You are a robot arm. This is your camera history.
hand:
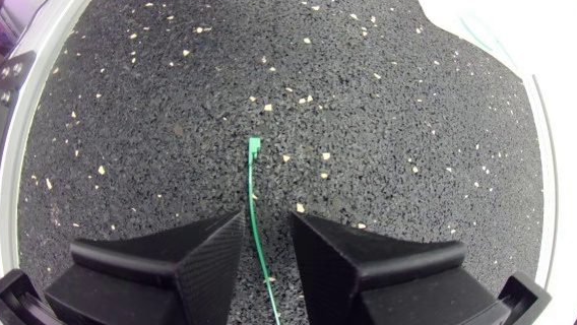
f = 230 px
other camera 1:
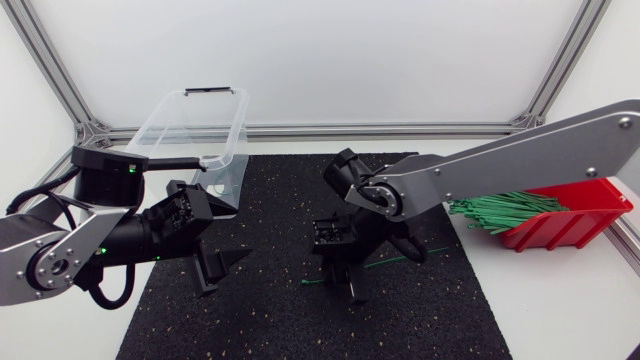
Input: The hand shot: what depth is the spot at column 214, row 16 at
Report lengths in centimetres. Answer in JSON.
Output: {"answer_cm": 14.0}
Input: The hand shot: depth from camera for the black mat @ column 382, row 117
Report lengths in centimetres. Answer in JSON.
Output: {"answer_cm": 13.8}
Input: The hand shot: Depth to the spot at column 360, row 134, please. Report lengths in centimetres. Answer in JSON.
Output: {"answer_cm": 13.4}
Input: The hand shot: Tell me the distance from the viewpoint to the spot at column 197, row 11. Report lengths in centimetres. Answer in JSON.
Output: {"answer_cm": 13.9}
